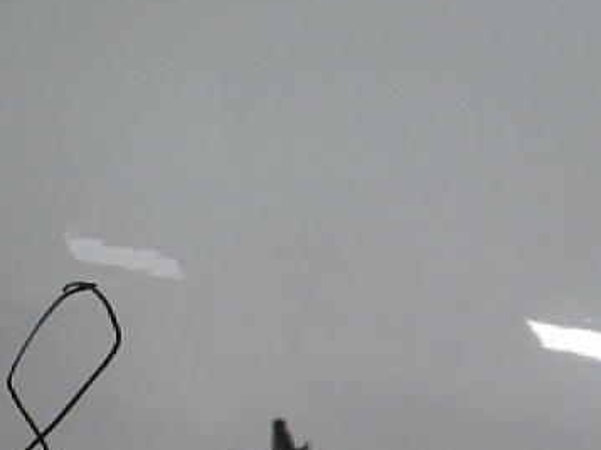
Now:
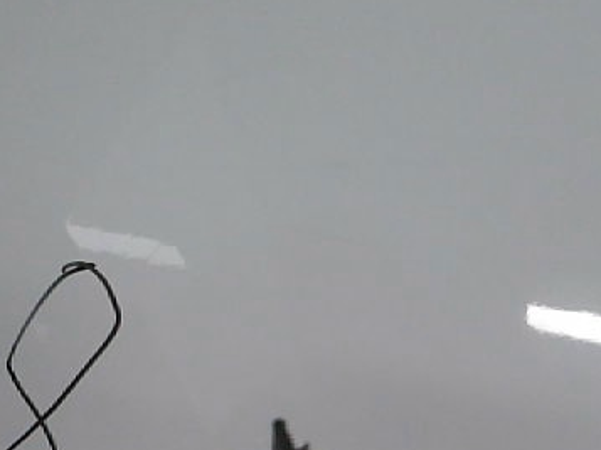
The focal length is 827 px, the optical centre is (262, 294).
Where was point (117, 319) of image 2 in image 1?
[117, 338]
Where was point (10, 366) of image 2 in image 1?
[11, 384]
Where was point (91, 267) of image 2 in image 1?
[92, 287]
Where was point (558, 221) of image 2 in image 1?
[557, 237]
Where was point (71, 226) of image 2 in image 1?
[71, 240]
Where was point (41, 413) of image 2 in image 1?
[40, 430]
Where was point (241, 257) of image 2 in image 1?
[240, 271]
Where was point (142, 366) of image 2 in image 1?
[141, 381]
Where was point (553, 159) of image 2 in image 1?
[552, 175]
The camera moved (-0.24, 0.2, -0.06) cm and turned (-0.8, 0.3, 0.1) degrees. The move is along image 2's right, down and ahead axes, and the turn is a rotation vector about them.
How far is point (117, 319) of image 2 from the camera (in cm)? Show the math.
In image 1: (117, 338)
Lens distortion: small
Without the rotation = (117, 338) rotated by (0.8, -0.3, -0.1) degrees = (113, 327)
Parallax in y = 327 - 319 = 8 px, too small to triangulate
Estimated depth ≈ 45.2 cm
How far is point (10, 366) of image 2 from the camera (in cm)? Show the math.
In image 1: (11, 384)
Lens distortion: small
Without the rotation = (11, 384) rotated by (0.8, -0.3, -0.1) degrees = (7, 373)
Parallax in y = 373 - 366 = 7 px, too small to triangulate
Estimated depth ≈ 47.5 cm
